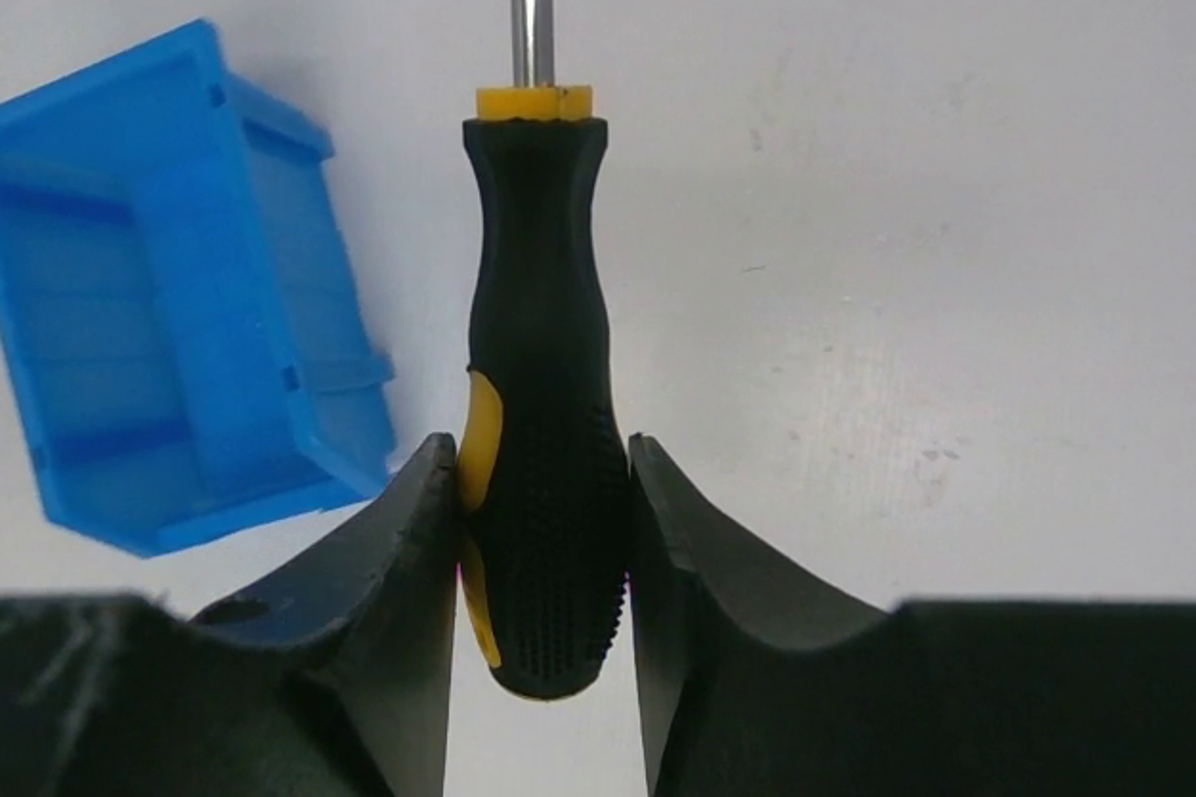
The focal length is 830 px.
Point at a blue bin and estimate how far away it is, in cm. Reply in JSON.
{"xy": [197, 366], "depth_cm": 50.1}
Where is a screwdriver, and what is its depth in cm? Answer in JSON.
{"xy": [539, 452], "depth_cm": 12.3}
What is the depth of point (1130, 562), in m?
0.411
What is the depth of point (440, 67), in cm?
47.2
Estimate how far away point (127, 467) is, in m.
0.445
